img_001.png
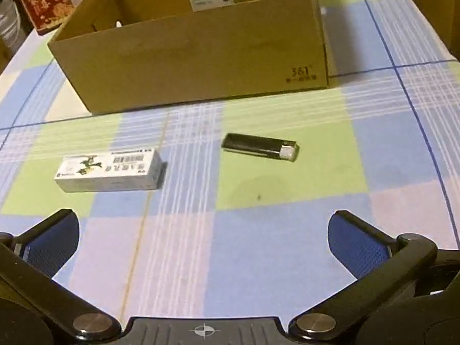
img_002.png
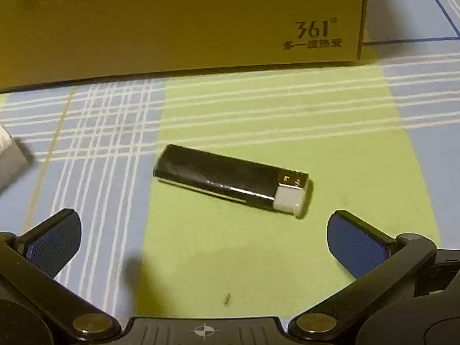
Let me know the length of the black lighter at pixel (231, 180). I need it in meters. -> Maybe 0.081 m.
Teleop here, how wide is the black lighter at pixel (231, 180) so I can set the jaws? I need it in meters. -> Probably around 0.022 m.
